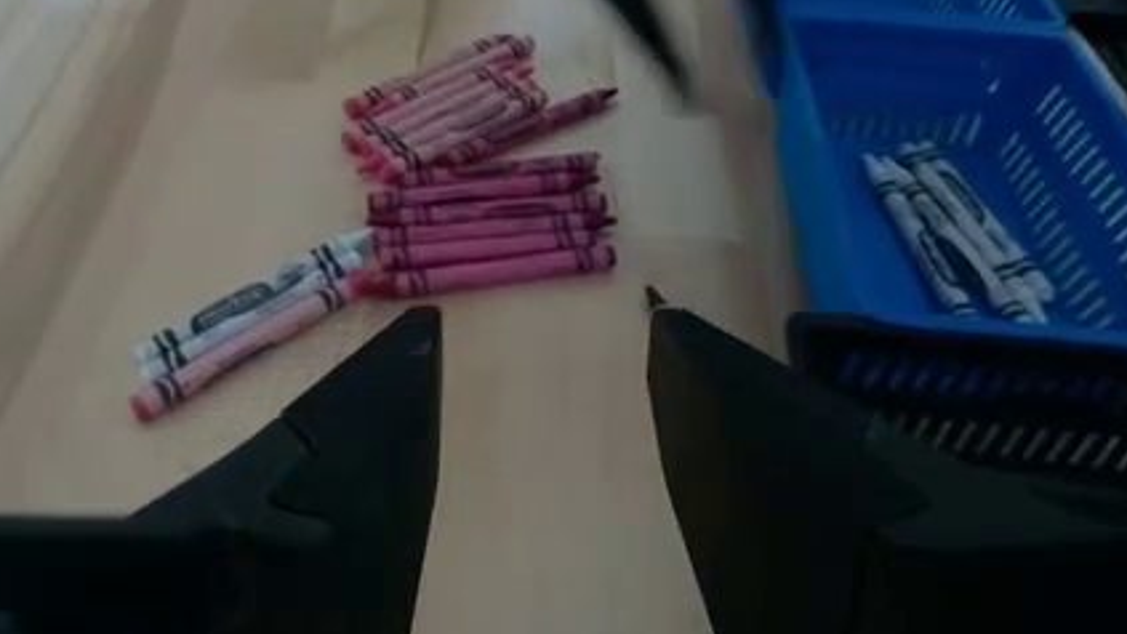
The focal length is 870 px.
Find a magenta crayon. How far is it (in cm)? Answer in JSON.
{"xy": [566, 163], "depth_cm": 34.5}
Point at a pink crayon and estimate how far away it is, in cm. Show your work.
Location: (305, 313)
Edge pixels: (135, 410), (352, 286)
Span in pixels = √((352 - 135)² + (410 - 286)²) = 250 px
Actual span ≈ 8.0 cm
Depth = focal length × actual span / span in pixels = 870 × 8.0 / 250 = 27.8 cm
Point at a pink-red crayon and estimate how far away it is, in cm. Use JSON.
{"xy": [419, 283], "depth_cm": 30.4}
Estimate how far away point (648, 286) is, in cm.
30.6
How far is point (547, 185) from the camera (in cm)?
33.7
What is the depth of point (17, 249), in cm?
31.5
